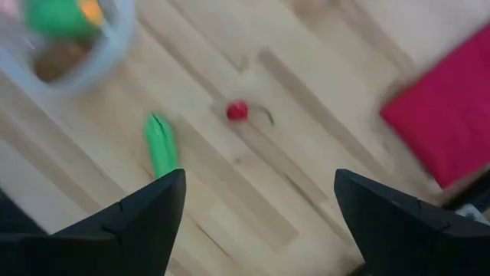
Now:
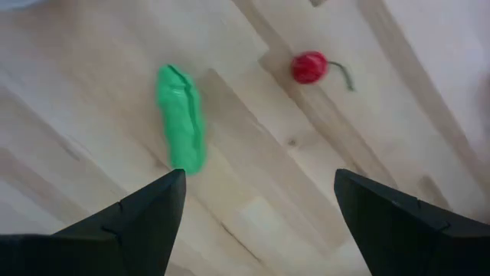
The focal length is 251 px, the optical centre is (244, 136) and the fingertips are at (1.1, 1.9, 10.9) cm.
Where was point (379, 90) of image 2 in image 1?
[294, 123]
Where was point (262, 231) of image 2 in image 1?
[226, 230]
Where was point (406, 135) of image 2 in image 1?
[322, 154]
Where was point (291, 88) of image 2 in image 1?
[231, 124]
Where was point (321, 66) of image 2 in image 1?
[244, 108]
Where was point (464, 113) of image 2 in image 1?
[364, 136]
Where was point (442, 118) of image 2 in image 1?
[347, 140]
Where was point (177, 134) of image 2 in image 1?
[157, 158]
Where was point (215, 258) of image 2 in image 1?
[195, 253]
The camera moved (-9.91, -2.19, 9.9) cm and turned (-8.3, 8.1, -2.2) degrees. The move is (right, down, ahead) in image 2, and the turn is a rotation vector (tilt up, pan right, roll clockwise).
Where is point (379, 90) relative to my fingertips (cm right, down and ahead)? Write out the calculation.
Same point in image 1: (294, 123)
Lens distortion: small
With the camera's turn undone = (294, 123) rotated by (8.3, -8.1, 2.2) degrees = (260, 88)
Disparity in x = 260 − 379 = -119 px
Pixels from centre = 260 − 244 = 16 px
Depth = (focal length × move right − pixels from centre × move ahead) / disparity = (251 × (-9.91) − 16 × 9.9) / (-119) = (-2487.41 − 158.4) / (-119) = -2645.81 / (-119) = 22.2 cm
Right of the camera ≈ 12.1 cm
Down from the camera ≈ -4.2 cm
From the fingertips = (right, down, depth) − fingertips = (12.1, -4.2, 22.2) − (1.1, 1.9, 10.9) = (11.0, -6.1, 11.3) cm
Between the fingers? no
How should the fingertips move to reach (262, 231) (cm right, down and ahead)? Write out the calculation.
Same point in image 1: (226, 230)
Lens distortion: small
With the camera's turn undone = (226, 230) rotated by (8.3, -8.1, 2.2) degrees = (188, 190)
Disparity in x = 188 − 262 = -74 px
Pixels from centre = 188 − 244 = -56 px
Depth = (focal length × move right − pixels from centre × move ahead) / disparity = (251 × (-9.91) − (-56) × 9.9) / (-74) = (-2487.41 − (-554.4)) / (-74) = -1933.01 / (-74) = 26.1 cm
Right of the camera = (x − centre x) × depth / focal length = (262 − 244) × 26.1 / 251 = 1.9 cm
Down from the camera = (y − centre y) × depth / focal length = (231 − 136) × 26.1 / 251 = 9.9 cm
From the fingertips = (right, down, depth) − fingertips = (1.9, 9.9, 26.1) − (1.1, 1.9, 10.9) = (0.8, 8.0, 15.2) cm
Between the fingers? no
